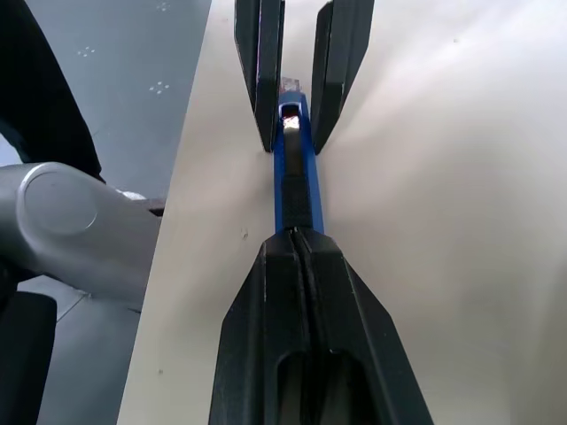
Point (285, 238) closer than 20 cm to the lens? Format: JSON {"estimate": true}
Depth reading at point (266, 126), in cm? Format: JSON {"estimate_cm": 10.9}
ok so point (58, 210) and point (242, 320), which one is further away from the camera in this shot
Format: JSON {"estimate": "point (58, 210)"}
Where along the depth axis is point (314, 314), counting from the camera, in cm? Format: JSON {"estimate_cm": 6.0}
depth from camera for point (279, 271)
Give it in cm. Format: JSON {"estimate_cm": 6.7}
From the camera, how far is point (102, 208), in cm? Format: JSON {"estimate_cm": 32.2}
